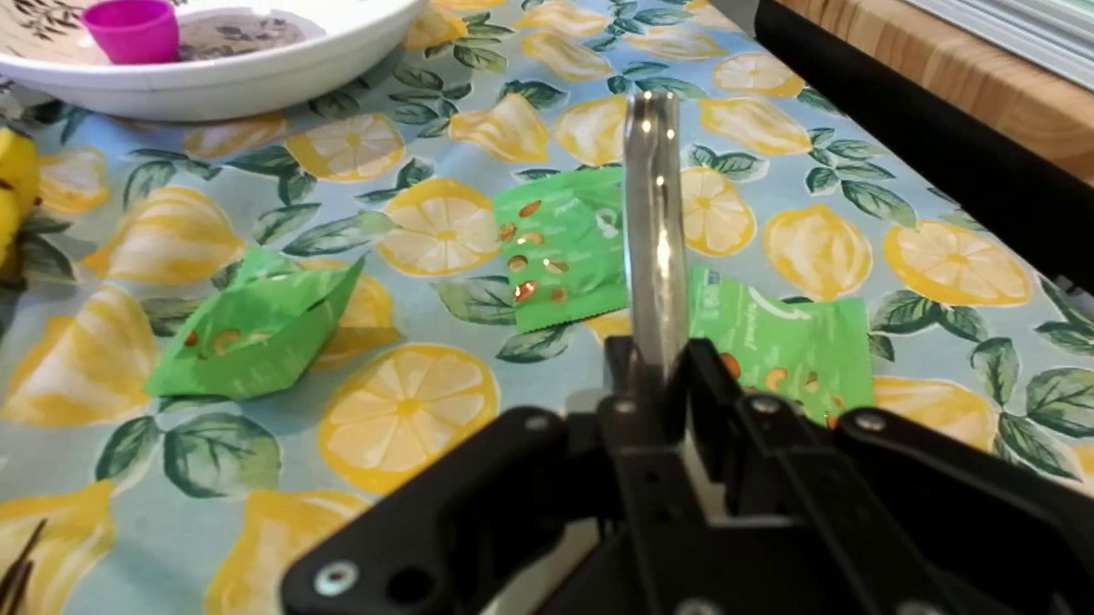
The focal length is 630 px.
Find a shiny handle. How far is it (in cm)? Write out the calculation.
Location: (655, 230)
Edge pixels: (650, 91), (660, 386)
Size in pixels = √((660 − 650)² + (386 − 91)²) = 295 px
Physical size ≈ 7.7 cm
Depth = focal length × physical size ÷ size in pixels = 630 × 7.7 ÷ 295 = 16.4 cm
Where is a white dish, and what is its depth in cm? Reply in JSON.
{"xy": [214, 95], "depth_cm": 36.9}
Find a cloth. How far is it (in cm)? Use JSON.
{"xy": [427, 324], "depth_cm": 31.6}
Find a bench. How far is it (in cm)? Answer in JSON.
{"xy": [982, 77], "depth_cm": 40.9}
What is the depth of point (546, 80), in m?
0.481
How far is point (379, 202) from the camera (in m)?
0.376
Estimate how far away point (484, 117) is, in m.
0.449
